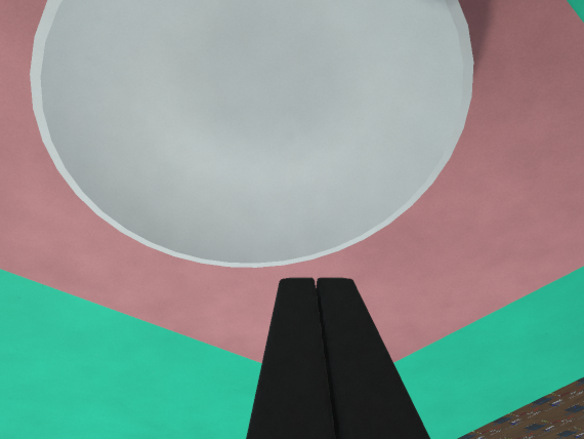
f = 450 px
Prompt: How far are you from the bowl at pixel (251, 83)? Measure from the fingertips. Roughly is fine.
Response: approx. 9 centimetres

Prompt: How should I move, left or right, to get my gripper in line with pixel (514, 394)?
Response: right

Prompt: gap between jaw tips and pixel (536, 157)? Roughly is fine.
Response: approx. 15 centimetres

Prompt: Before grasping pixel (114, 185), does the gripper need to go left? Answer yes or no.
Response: yes

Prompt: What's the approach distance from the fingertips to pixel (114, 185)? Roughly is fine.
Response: approx. 7 centimetres

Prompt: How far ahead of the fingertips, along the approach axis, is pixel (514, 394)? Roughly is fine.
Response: approx. 11 centimetres

